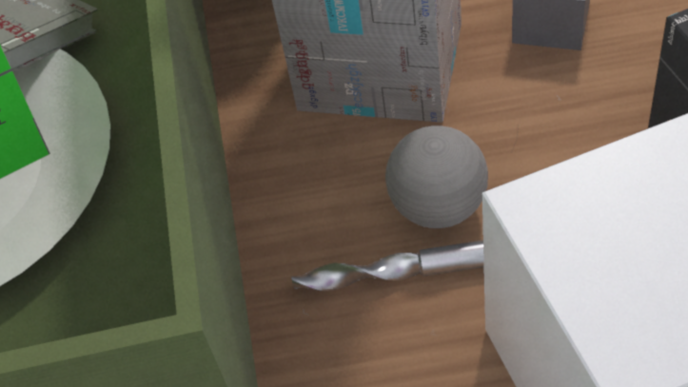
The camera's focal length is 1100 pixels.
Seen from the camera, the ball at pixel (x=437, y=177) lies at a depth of 438 mm.
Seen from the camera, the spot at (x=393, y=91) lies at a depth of 492 mm.
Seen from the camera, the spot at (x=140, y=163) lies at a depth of 506 mm.
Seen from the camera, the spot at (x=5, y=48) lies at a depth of 503 mm.
